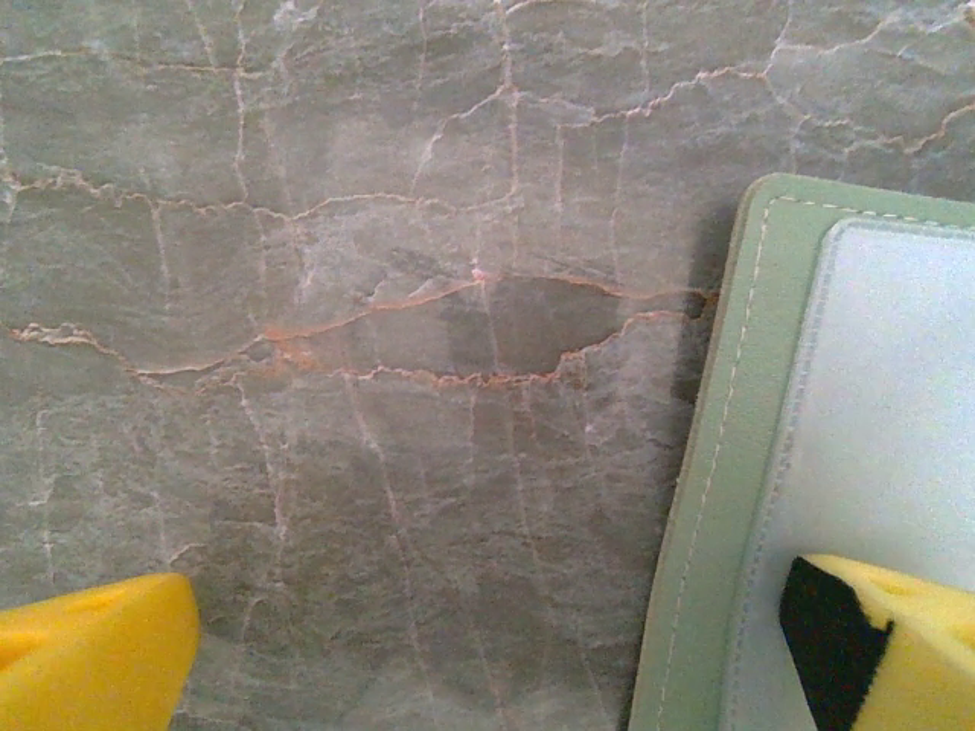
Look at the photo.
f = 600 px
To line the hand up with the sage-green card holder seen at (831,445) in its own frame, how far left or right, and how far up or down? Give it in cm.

right 5.2; up 2.2

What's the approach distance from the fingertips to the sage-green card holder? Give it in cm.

0.8

